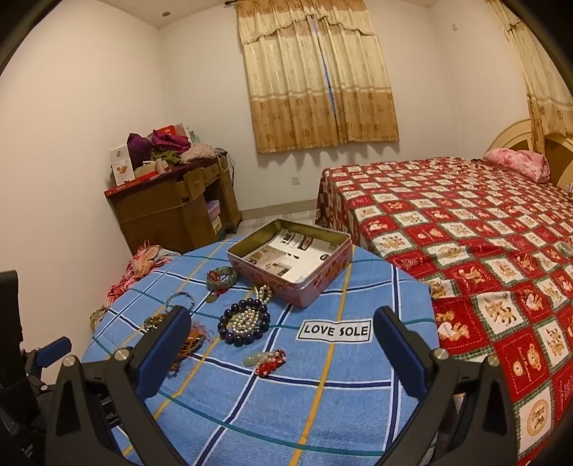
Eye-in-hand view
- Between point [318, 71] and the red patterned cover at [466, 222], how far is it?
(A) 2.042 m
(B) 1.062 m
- A
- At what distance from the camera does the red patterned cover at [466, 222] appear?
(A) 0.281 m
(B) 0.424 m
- B
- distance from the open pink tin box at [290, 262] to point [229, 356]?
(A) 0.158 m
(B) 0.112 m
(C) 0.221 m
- C
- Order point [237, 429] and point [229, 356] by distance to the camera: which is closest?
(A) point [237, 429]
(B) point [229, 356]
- A
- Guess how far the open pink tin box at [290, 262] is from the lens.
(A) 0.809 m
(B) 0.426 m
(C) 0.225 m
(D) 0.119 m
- B
